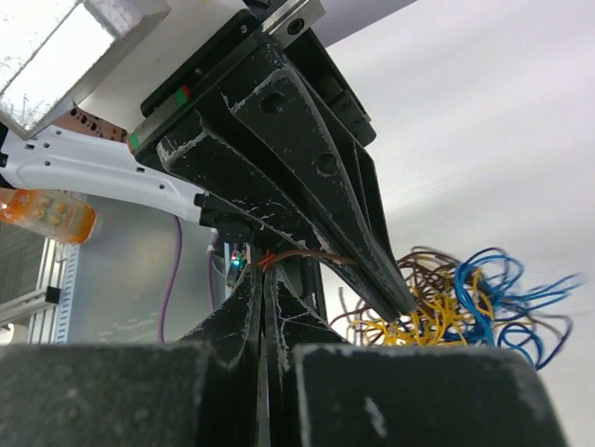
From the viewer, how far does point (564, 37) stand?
450 millimetres

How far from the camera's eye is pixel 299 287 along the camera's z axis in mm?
483

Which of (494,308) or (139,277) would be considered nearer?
(494,308)

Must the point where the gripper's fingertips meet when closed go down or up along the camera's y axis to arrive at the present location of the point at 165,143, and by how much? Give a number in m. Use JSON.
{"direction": "up", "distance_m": 0.043}

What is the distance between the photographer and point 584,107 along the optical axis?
0.416 meters

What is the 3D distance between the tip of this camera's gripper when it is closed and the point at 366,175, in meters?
0.078

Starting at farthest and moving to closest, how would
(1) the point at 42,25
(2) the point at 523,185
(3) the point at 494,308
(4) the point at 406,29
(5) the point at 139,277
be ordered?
(5) the point at 139,277 → (4) the point at 406,29 → (2) the point at 523,185 → (3) the point at 494,308 → (1) the point at 42,25

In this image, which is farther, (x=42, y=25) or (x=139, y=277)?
(x=139, y=277)

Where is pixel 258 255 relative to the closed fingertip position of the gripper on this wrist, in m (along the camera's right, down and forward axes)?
(-0.037, 0.024, 0.365)

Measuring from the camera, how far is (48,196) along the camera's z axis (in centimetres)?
64.3

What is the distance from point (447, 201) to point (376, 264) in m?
0.311

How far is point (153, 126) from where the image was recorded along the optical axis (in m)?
0.131

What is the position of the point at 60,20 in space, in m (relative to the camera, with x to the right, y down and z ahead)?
(-0.047, -0.041, 0.076)

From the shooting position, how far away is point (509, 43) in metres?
0.478

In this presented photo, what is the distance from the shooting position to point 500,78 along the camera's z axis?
467 millimetres

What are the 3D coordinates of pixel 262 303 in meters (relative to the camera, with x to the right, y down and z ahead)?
(-0.009, 0.020, 0.103)

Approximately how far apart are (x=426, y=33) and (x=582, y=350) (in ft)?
1.331

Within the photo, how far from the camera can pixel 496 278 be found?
394 millimetres

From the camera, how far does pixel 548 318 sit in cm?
36.5

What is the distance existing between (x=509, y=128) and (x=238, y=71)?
0.406 meters

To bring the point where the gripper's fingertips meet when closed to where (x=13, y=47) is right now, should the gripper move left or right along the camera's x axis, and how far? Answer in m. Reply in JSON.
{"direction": "left", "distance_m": 0.046}

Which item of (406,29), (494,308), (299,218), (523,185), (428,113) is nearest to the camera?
(299,218)

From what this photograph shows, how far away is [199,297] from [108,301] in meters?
0.200

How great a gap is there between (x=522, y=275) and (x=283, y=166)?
1.078 feet

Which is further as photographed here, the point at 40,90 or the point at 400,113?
the point at 400,113

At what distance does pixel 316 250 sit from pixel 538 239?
315 millimetres

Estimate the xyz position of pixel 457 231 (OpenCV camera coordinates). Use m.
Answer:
(0.165, 0.008, 0.428)
